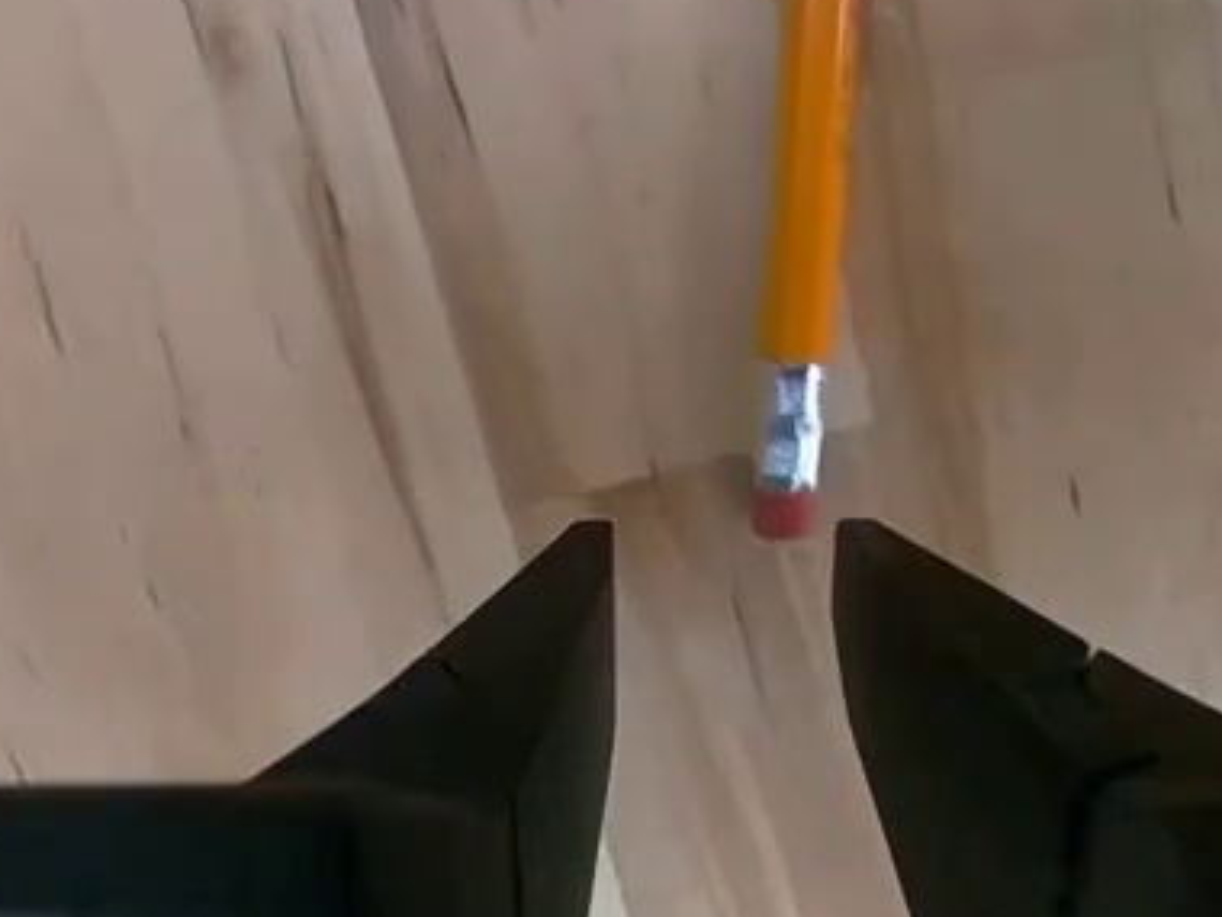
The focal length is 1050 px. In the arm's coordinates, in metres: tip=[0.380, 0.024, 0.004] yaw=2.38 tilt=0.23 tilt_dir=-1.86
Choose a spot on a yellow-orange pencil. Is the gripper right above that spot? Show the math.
Yellow-orange pencil: pixel (795, 397)
Going straight down, the gripper lands at: (743, 527)
Gap right in the image ≈ 0.006 m
Gap up in the image ≈ 0.015 m
Image right, in the arm's axes = (cos(yaw), sin(yaw)) = (cos(2.38), sin(2.38)) = (-0.724, 0.690)
Image up, in the arm's axes = (-sin(yaw), cos(yaw)) = (-0.690, -0.724)
Move = gap right * image right + gap up * image up = 0.006 * (-0.724, 0.690) + 0.015 * (-0.690, -0.724) = (-0.015, -0.007) m
New position = tip + move = (0.380, 0.024) + (-0.015, -0.007) = (0.365, 0.017) m
Distance to move = sqrt((-0.015)^2 + (-0.007)^2) = 0.017 m
Lined up (within 0.02 m)? 0.017 < 0.02, so yes
